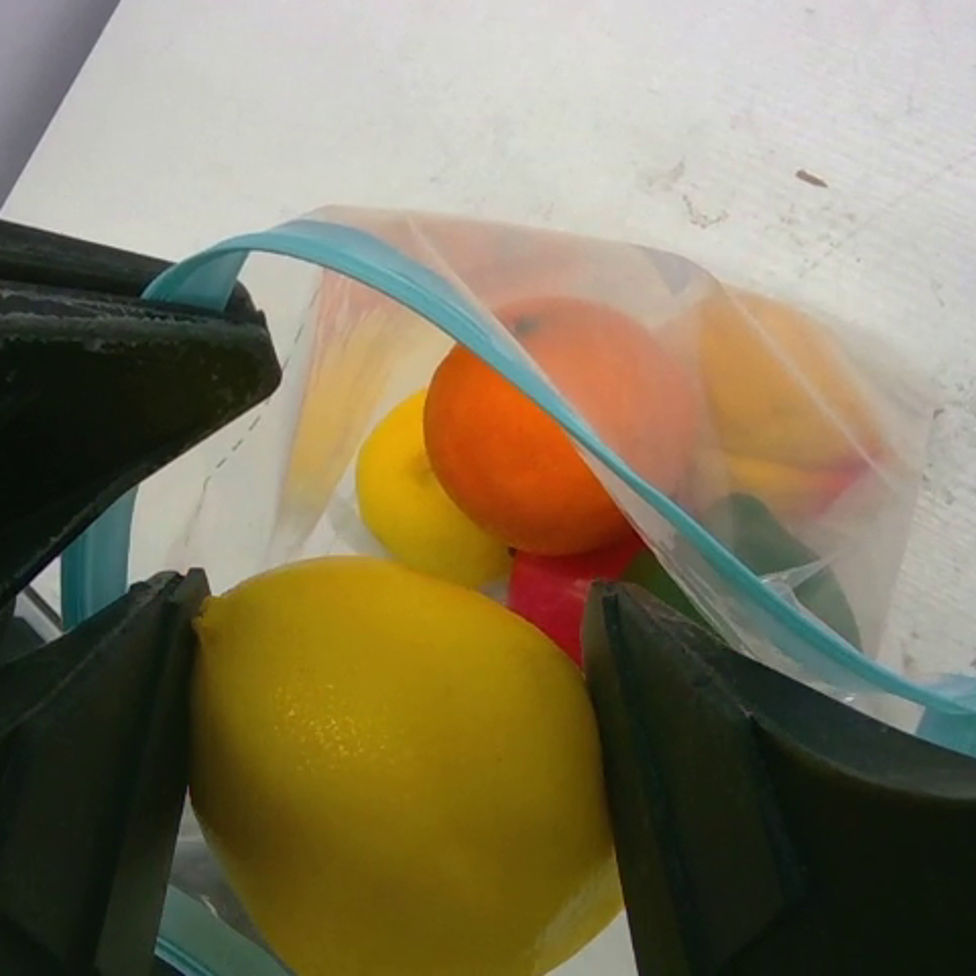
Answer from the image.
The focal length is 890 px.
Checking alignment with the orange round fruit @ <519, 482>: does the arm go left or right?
right

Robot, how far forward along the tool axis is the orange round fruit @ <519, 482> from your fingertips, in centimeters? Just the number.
6.8

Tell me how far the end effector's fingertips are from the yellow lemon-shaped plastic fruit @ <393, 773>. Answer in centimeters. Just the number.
4.1

